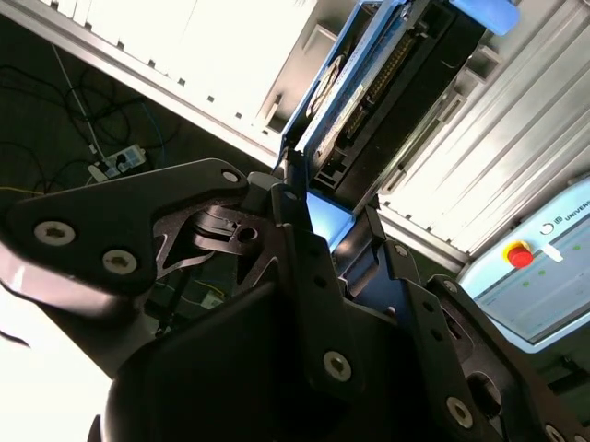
red button in view:
yes
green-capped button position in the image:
not in the image
depth at pixel (143, 66):
0.436 metres
